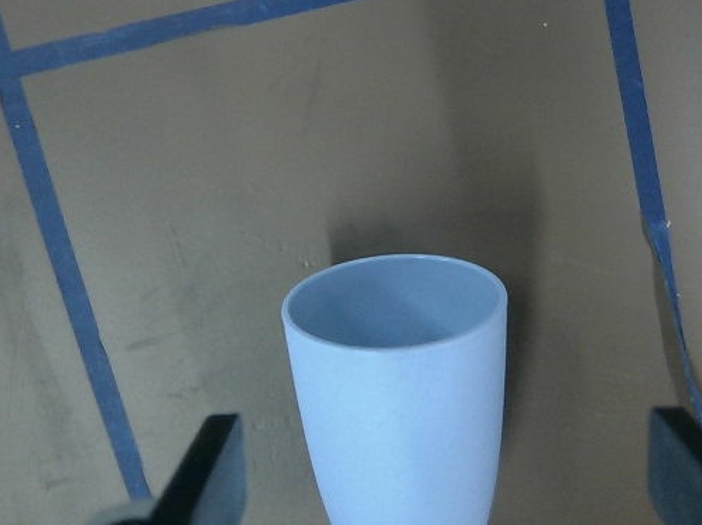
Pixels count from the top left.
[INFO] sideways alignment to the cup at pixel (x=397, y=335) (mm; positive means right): -11
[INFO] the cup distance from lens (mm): 266
